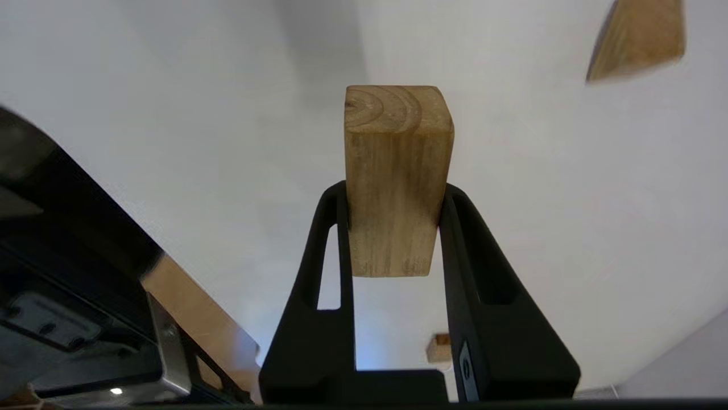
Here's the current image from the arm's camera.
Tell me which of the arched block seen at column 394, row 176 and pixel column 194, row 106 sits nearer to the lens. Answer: The nearer one is the arched block seen at column 394, row 176.
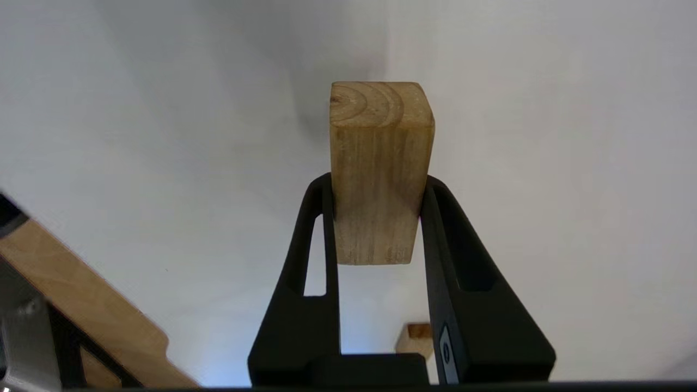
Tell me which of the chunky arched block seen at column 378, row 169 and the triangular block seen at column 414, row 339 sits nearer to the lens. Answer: The nearer one is the chunky arched block.
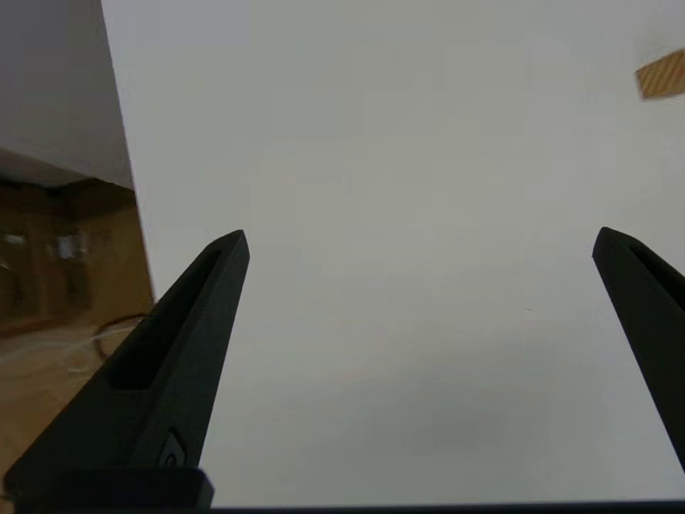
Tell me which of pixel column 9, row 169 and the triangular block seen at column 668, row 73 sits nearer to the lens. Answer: The nearer one is the triangular block seen at column 668, row 73.
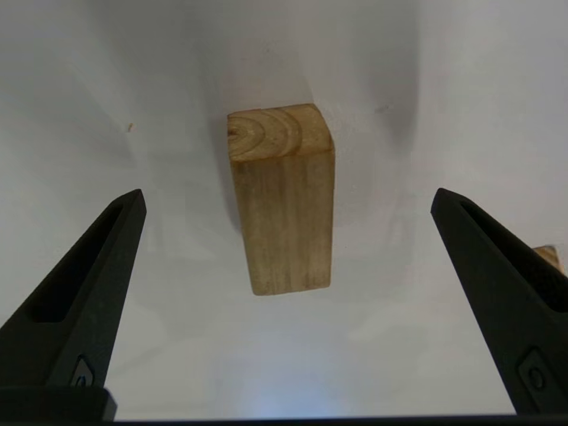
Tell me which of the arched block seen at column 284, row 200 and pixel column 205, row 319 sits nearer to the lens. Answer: The nearer one is the arched block seen at column 284, row 200.
